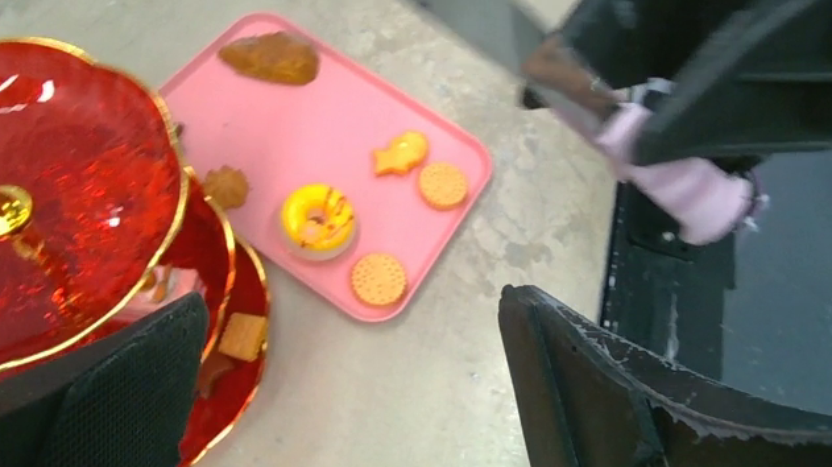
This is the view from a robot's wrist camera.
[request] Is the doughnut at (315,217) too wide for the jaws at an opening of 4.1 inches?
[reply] nope
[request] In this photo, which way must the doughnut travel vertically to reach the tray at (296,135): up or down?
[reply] up
